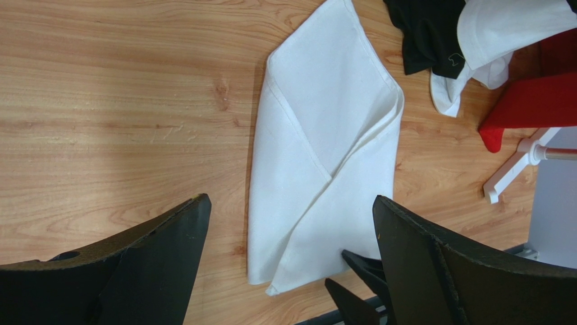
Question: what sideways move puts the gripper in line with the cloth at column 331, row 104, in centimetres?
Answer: Right by 4.7 centimetres

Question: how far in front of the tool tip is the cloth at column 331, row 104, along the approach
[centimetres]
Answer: 21.2 centimetres

